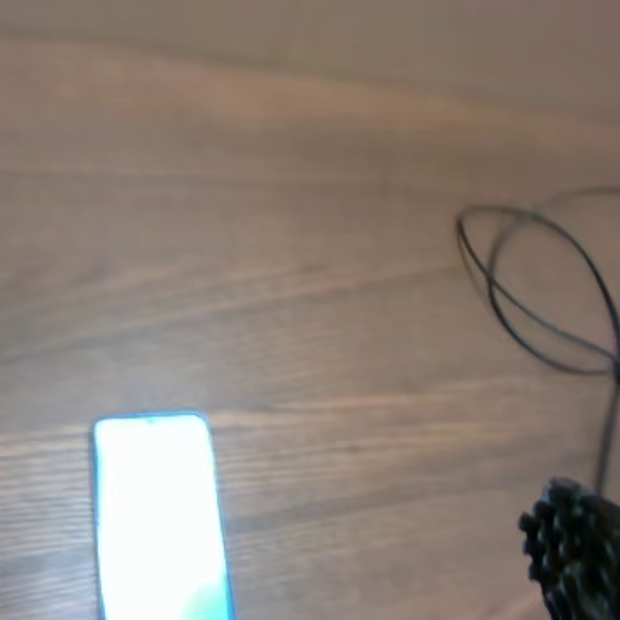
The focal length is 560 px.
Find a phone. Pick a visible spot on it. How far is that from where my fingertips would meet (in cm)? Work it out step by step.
Where the fingertips would meet: at (221, 509), depth: about 9.5 cm
Phone: at (159, 519), depth: about 34.5 cm
Forward = object depth - fingertip depth = 34.5 - 9.5 = 25.0 cm
Right of the fingertips: about -4.1 cm
Down from the fingertips: about 9.5 cm
Total distance = sqrt(forward^2 + right^2 + down^2) = sqrt(25.0^2 + (-4.1)^2 + 9.5^2) = 27.1 cm
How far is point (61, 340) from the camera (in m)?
0.383
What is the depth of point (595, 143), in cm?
75.3
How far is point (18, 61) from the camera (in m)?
0.491
